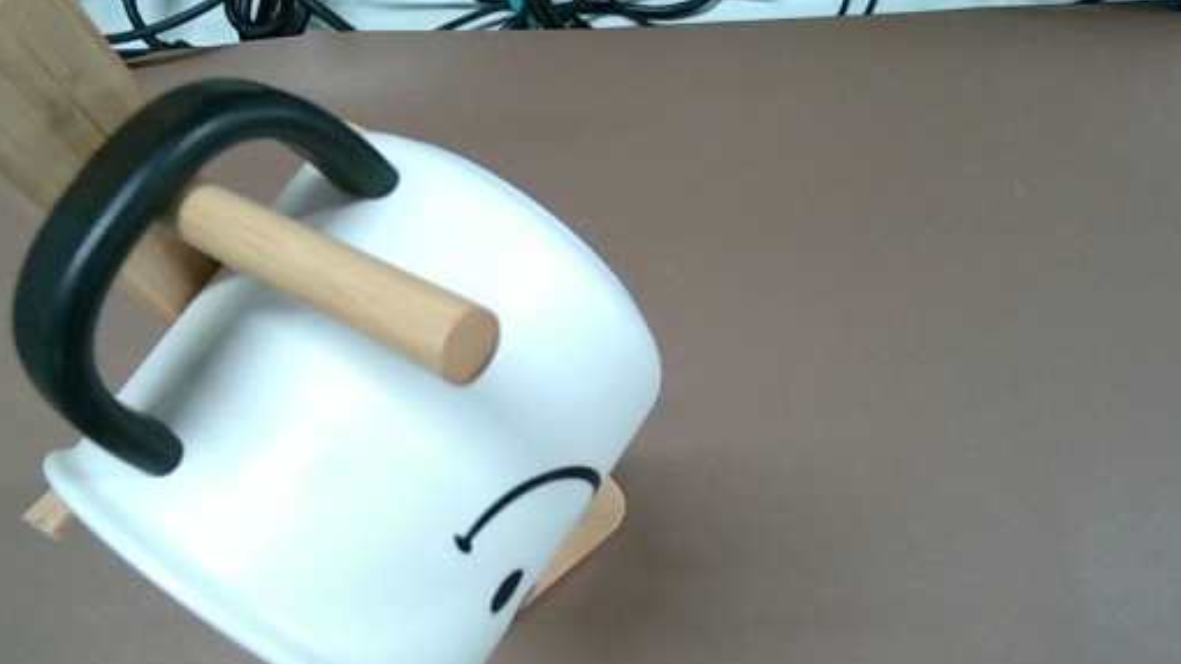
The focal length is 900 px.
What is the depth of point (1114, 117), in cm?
46.7
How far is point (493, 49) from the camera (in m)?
0.509
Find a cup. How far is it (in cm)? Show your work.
Pixel: (356, 511)
Edge pixels: (224, 633), (500, 179)
Span in the image = sqrt((500 - 224)^2 + (633 - 179)^2) = 531 px
Actual span: about 9.1 cm
Depth = focal length * actual span / span in the image = 900 * 9.1 / 531 = 15.4 cm
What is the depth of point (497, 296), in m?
0.157
